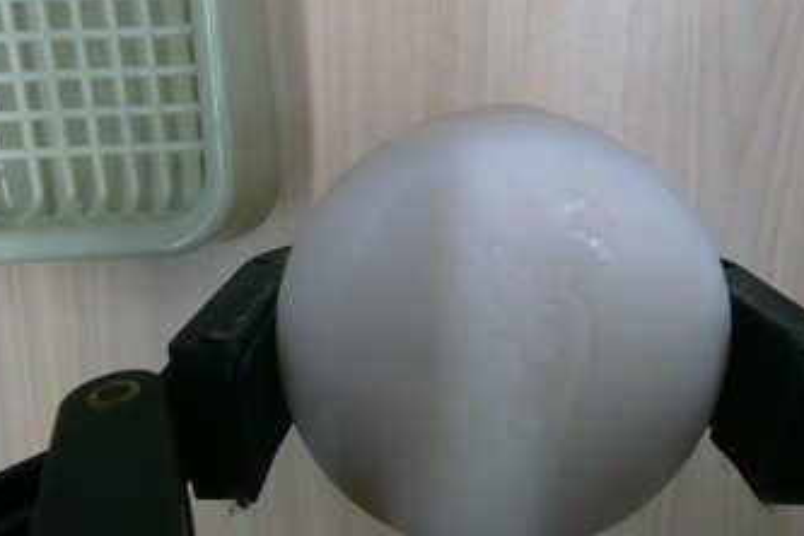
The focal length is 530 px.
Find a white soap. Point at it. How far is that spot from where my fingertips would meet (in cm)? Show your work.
Where the fingertips would meet: pixel (484, 281), depth ≈ 11.4 cm
White soap: pixel (505, 312), depth ≈ 6.5 cm
Ahead = object depth - fingertip depth = 6.5 - 11.4 = -4.9 cm
Right of the fingertips ≈ -0.1 cm
Down from the fingertips ≈ 0.1 cm
Distance = √(ahead² + right² + down²) = √((-4.9)² + (-0.1)² + 0.1²) = 4.9 cm
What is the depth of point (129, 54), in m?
0.134
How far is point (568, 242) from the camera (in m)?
0.064
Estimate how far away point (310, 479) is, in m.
0.175
